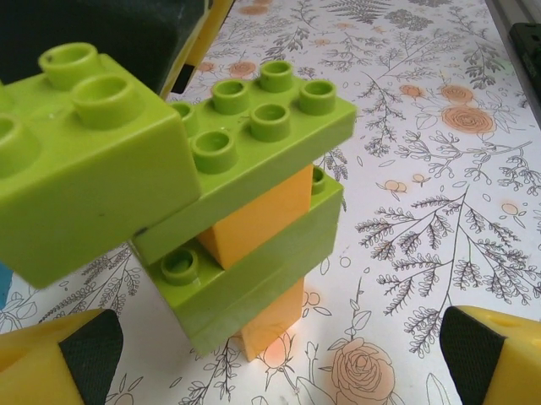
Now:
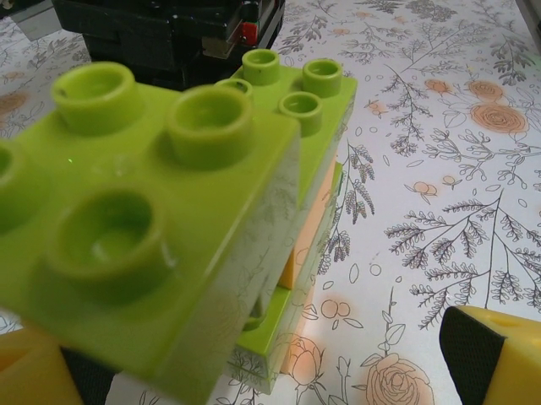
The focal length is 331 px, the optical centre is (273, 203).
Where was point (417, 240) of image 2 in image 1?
[385, 234]
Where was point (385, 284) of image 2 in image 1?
[353, 275]
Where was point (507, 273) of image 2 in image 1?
[469, 262]
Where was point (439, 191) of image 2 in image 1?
[409, 188]
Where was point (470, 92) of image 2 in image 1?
[442, 96]
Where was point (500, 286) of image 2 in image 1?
[462, 274]
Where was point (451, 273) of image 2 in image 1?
[417, 264]
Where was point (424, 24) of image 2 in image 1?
[402, 34]
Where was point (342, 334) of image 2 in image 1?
[312, 321]
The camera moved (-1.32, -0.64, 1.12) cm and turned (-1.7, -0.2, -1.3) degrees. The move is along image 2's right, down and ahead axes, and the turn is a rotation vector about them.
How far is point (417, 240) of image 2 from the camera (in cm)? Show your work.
Match in image 1: (385, 234)
Lens distortion: small
Without the rotation = (385, 234) rotated by (1.7, 0.2, 1.3) degrees = (385, 227)
Disparity in x = 385 - 417 = -32 px
Pixels from centre = 385 - 273 = 112 px
Depth = (focal length * move right - pixels from centre * move ahead) / disparity = (331 * (-1.32) - 112 * 1.12) / (-32) = (-436.92 - 125.44) / (-32) = -562.36 / (-32) = 17.6 cm
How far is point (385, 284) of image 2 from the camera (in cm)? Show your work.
Match in image 1: (353, 275)
Lens distortion: small
Without the rotation = (353, 275) rotated by (1.7, 0.2, 1.3) degrees = (352, 267)
Disparity in x = 352 - 385 = -33 px
Pixels from centre = 352 - 273 = 79 px
Depth = (focal length * move right - pixels from centre * move ahead) / disparity = (331 * (-1.32) - 79 * 1.12) / (-33) = (-436.92 - 88.48) / (-33) = -525.4 / (-33) = 15.9 cm
